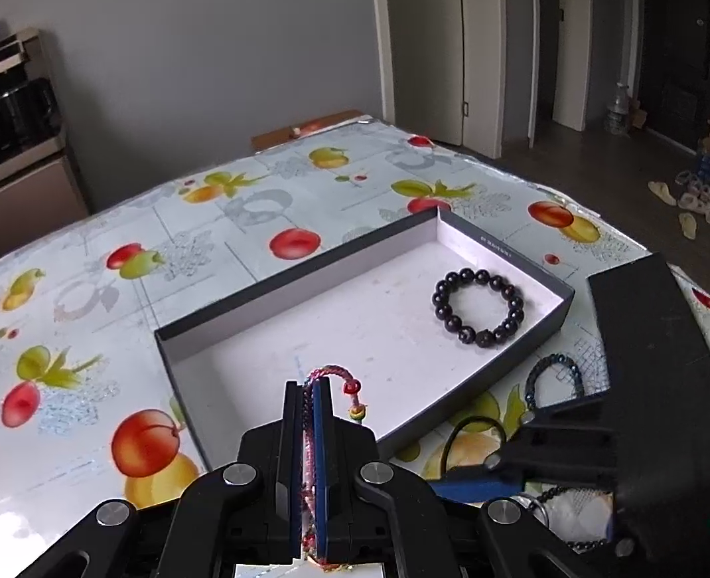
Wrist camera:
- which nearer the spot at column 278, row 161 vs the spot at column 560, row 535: the spot at column 560, row 535
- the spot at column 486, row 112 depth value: 2260mm
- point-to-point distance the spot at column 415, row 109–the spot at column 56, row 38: 1897mm
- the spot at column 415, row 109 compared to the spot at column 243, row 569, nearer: the spot at column 243, row 569
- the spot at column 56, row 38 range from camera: 834mm
